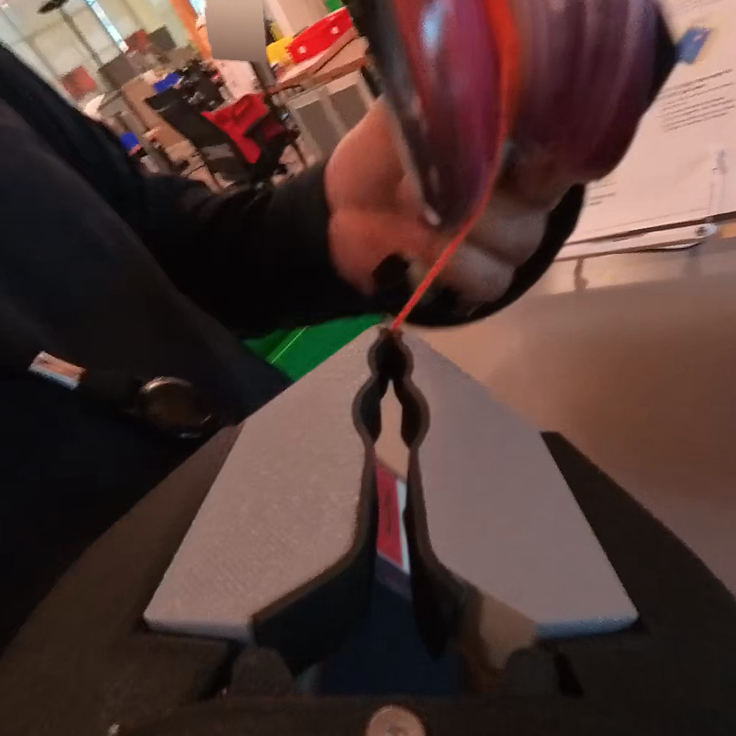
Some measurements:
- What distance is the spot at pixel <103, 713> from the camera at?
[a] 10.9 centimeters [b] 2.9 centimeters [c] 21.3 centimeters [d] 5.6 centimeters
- d
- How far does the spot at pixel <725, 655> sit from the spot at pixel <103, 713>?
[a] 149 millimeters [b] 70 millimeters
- b
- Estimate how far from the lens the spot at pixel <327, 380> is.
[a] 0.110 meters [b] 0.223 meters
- a
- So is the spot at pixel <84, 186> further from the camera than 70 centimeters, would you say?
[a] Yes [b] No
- b
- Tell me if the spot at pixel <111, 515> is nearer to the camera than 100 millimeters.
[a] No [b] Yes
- a
